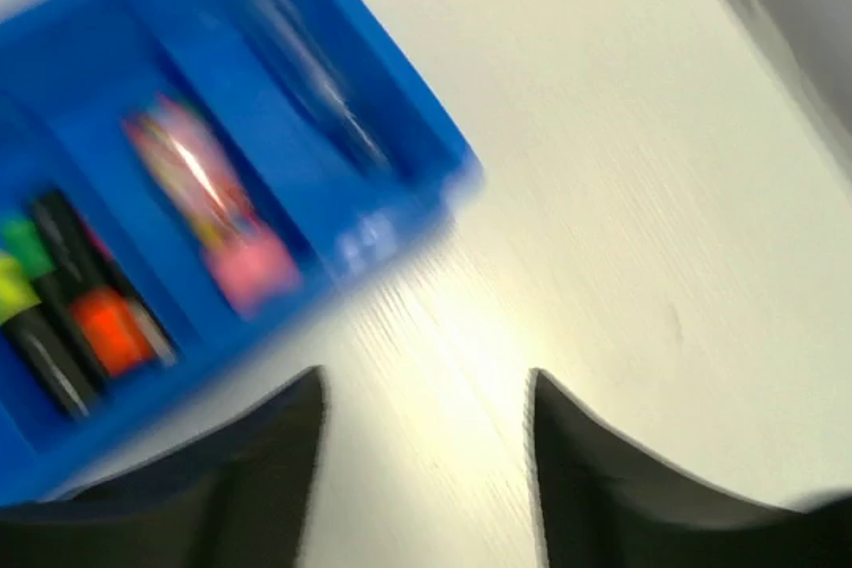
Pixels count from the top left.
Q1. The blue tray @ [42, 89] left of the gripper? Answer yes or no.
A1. Yes.

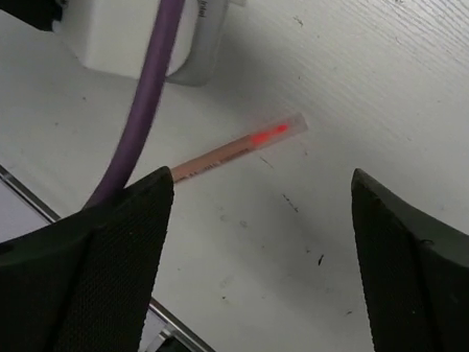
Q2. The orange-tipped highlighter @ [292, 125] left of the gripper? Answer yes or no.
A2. No.

